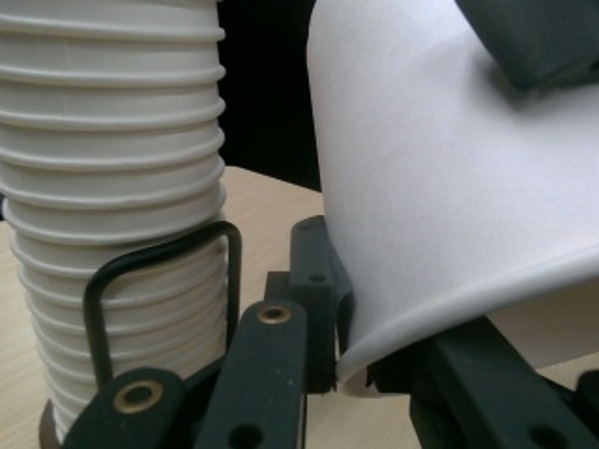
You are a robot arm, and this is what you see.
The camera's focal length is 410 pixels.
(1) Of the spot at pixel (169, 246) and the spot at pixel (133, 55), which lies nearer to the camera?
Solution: The closer one is the spot at pixel (133, 55).
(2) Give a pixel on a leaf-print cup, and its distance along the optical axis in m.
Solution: I don't see a leaf-print cup.
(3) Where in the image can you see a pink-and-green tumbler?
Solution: I can't answer that: there isn't a pink-and-green tumbler in the photo.
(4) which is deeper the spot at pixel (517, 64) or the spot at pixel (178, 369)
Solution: The spot at pixel (178, 369).
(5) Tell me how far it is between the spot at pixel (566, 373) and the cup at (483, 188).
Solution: Close to 0.287 meters.
